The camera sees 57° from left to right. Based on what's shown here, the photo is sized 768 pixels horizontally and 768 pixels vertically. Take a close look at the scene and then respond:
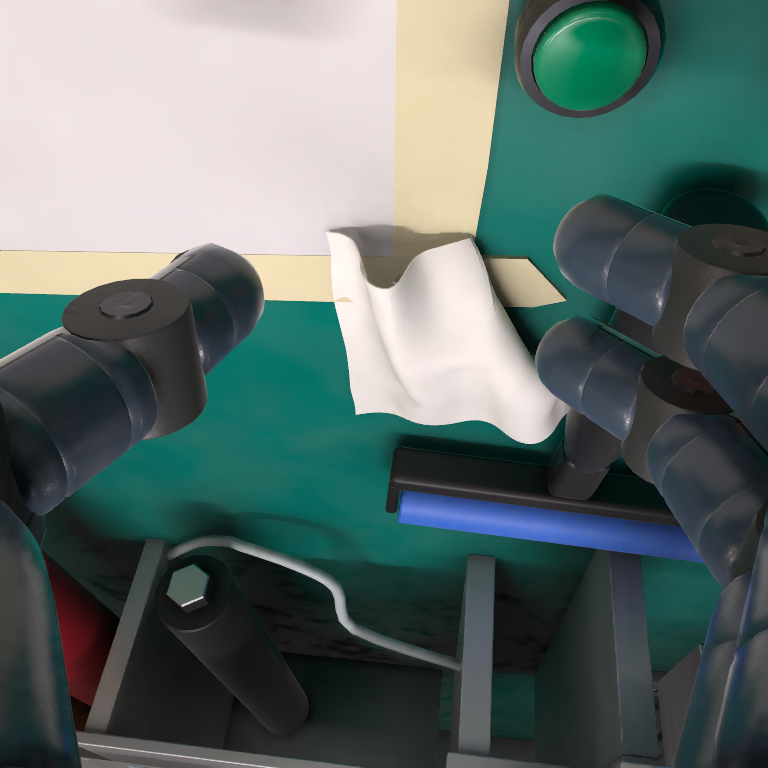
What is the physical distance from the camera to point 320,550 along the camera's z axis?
414mm

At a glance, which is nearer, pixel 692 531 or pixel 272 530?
pixel 692 531

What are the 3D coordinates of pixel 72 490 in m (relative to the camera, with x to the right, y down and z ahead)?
(-0.042, 0.014, 0.095)

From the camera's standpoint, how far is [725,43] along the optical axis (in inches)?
5.97

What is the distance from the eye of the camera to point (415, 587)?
446 mm

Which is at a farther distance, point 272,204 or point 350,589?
point 350,589

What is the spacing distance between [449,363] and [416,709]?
1.481 feet

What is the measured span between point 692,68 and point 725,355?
0.324ft

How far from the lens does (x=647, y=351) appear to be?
0.394ft

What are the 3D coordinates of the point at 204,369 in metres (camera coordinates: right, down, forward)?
(-0.029, -0.002, 0.115)

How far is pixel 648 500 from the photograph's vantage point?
0.935 ft

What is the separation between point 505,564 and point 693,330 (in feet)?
1.062

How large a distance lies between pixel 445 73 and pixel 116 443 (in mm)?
115

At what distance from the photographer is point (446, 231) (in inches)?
7.95

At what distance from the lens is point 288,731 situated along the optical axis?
0.567m

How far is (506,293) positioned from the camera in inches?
8.64

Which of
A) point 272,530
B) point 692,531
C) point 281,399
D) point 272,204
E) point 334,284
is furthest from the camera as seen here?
point 272,530

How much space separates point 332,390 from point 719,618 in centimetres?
20.5

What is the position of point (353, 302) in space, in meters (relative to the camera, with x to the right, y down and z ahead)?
(-0.010, -0.027, 0.231)

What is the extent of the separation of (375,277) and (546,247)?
2.06 inches

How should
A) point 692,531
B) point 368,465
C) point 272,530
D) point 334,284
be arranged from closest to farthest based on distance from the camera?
point 692,531 → point 334,284 → point 368,465 → point 272,530

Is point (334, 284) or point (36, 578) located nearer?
point (36, 578)

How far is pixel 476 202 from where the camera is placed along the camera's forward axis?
0.192 metres
